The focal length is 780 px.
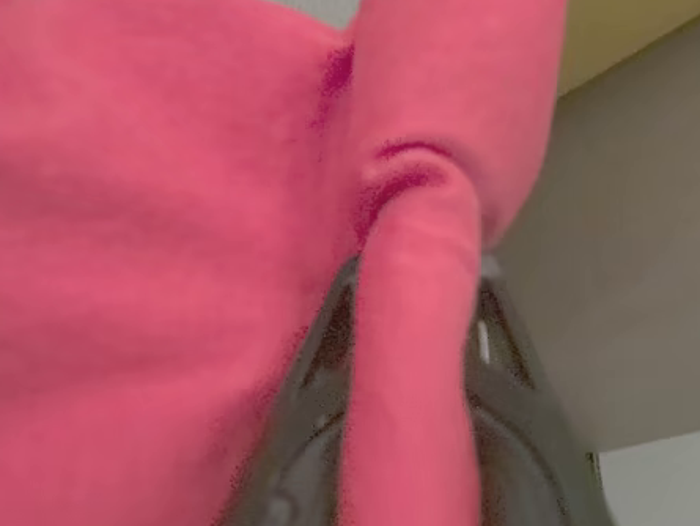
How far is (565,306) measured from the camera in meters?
0.536

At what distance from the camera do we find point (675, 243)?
0.480 metres

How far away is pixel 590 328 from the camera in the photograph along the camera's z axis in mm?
518

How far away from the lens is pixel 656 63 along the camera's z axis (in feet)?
1.681

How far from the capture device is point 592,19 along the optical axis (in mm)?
479
